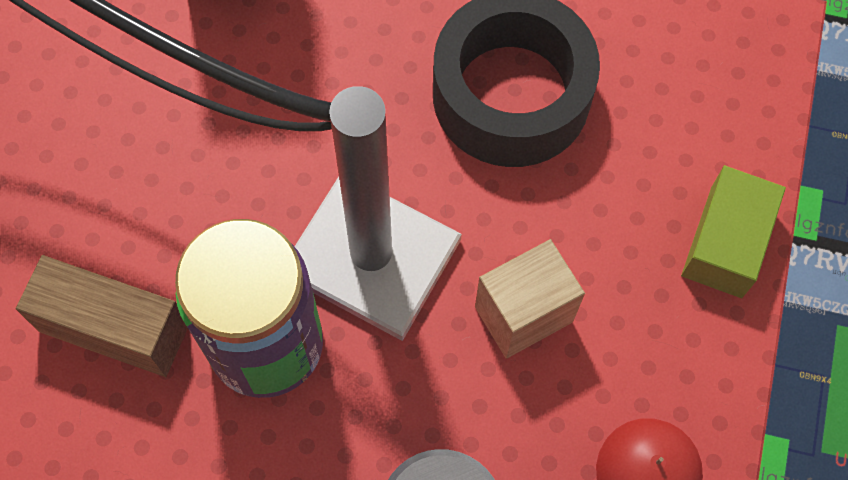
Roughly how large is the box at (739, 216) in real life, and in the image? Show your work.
Actual size ≈ 7.7 cm
Endpoints: (715, 288), (753, 176)
Apparent size = sqrt((753 - 715)^2 + (288 - 176)^2) = 118 px
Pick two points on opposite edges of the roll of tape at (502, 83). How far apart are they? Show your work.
Actual size ≈ 10.8 cm
Endpoints: (433, 83), (597, 83)
Apparent size = 597 - 433 = 164 px
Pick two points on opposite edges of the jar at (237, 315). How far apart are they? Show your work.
Actual size ≈ 7.1 cm
Endpoints: (196, 340), (307, 274)
Apparent size = sqrt((307 - 196)^2 + (340 - 274)^2) = 129 px
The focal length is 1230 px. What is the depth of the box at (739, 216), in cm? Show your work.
Depth = focal length * actual size / apparent size = 1230 * 7.7 / 118 = 80.3 cm
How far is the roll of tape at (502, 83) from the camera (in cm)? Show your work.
Depth = focal length * actual size / apparent size = 1230 * 10.8 / 164 = 81.0 cm
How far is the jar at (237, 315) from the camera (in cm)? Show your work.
Depth = focal length * actual size / apparent size = 1230 * 7.1 / 129 = 67.7 cm
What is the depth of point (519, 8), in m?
0.832
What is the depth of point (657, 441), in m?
0.721
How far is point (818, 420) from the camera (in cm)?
168.2
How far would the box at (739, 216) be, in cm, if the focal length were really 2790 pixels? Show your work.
Depth = focal length * actual size / apparent size = 2790 * 7.7 / 118 = 182.1 cm
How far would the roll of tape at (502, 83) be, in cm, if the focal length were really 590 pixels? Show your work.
Depth = focal length * actual size / apparent size = 590 * 10.8 / 164 = 38.9 cm
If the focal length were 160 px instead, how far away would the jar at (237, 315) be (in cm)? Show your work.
Depth = focal length * actual size / apparent size = 160 * 7.1 / 129 = 8.8 cm
